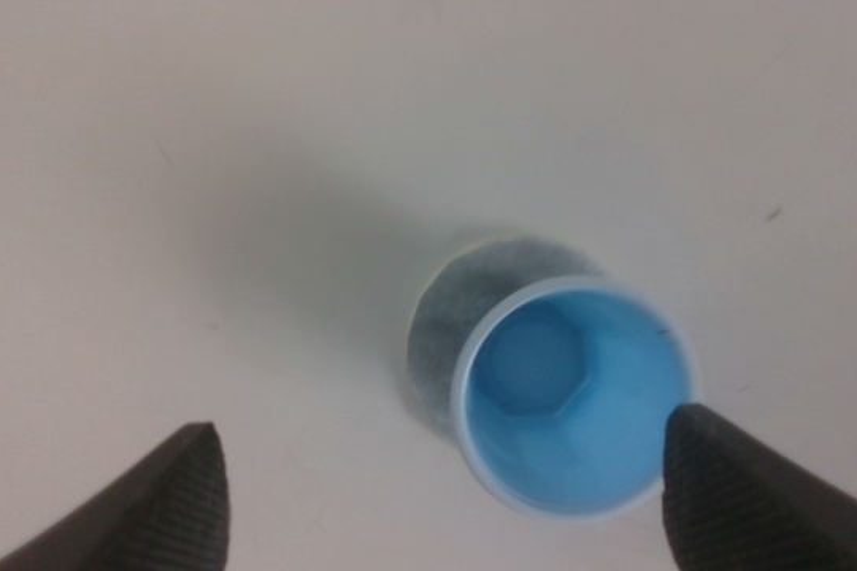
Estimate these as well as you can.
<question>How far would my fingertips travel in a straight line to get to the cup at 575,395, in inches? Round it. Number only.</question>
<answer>6</answer>
